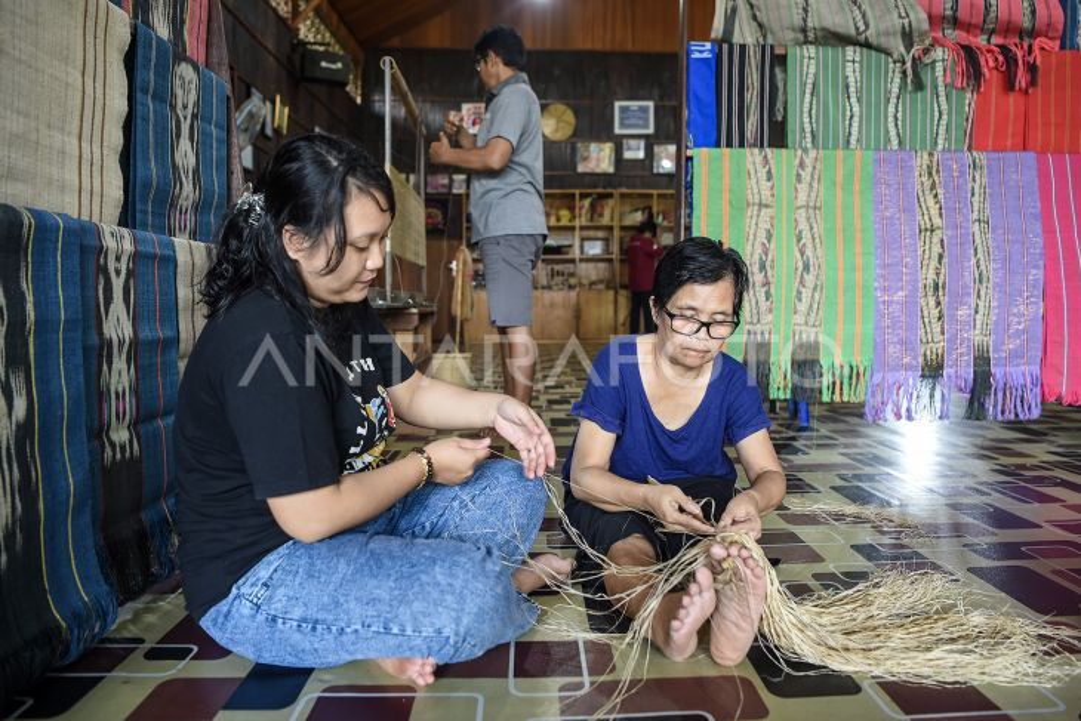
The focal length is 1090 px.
Looking through the camera, the eyeglasses are about 2.13 metres away.
The front-to-back separation from the young woman with ponytail @ <326, 459> back to the hanging woven textile @ <131, 397> is 0.38 metres.
From the look of it, the purple woven cloth @ <895, 290> is 3.42 metres from the camera.
The green woven cloth @ <795, 262> lies at a distance from the eyeglasses @ <699, 324> of about 1.41 metres.
